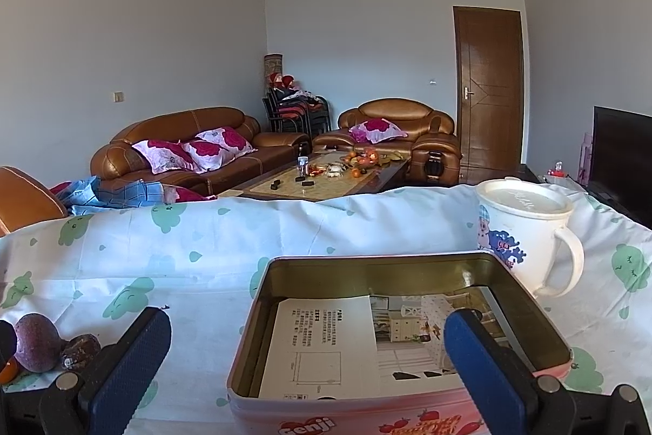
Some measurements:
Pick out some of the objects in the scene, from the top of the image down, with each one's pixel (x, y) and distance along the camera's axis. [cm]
1. brown wooden door: [489, 42], 328.9 cm
2. pink and white pillow: [375, 131], 336.6 cm
3. pink and white pillow: [227, 138], 299.6 cm
4. brown leather sofa: [432, 148], 303.1 cm
5. pink and white pillow: [161, 156], 224.7 cm
6. pink and white pillow: [206, 156], 256.6 cm
7. brown leather sofa: [117, 164], 219.5 cm
8. wooden coffee table: [385, 176], 195.0 cm
9. pink and white pillow: [171, 194], 150.6 cm
10. white mug: [523, 223], 22.8 cm
11. white paper card: [318, 348], 23.4 cm

